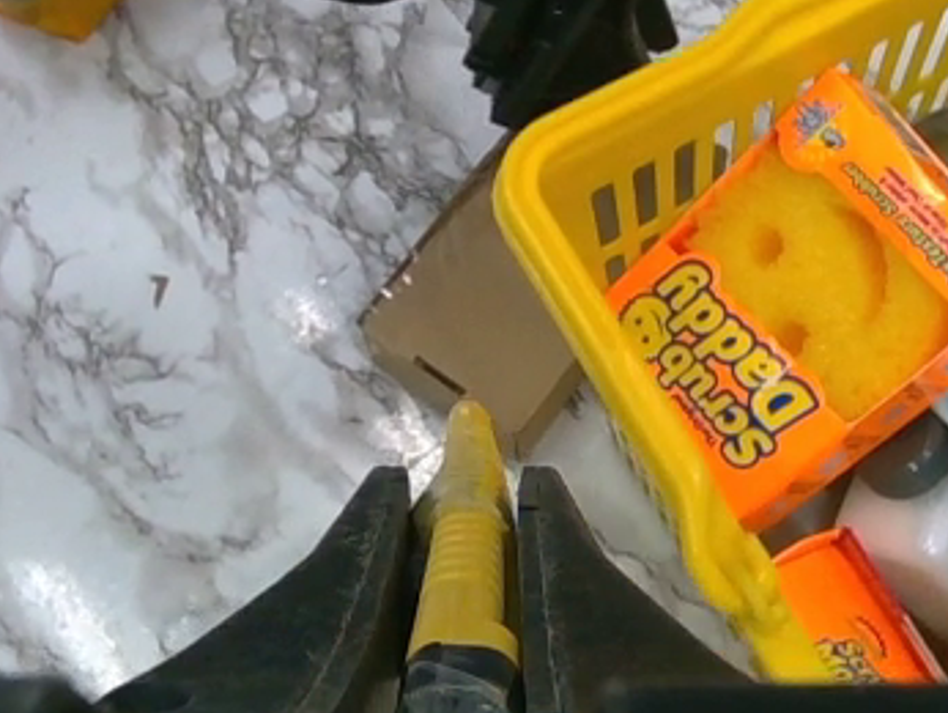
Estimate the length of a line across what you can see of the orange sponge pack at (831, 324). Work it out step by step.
Real size ≈ 10.7 cm
Edge pixels: (717, 181), (909, 421)
Apparent size = √((909 − 717)² + (421 − 181)²) = 307 px
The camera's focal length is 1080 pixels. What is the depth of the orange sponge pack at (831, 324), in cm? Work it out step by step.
Depth = focal length × real size / apparent size = 1080 × 10.7 / 307 = 37.6 cm
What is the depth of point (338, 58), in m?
0.63
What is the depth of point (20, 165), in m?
0.62
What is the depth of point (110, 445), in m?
0.56
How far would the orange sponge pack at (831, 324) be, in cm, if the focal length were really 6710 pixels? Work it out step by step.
Depth = focal length × real size / apparent size = 6710 × 10.7 / 307 = 233.9 cm
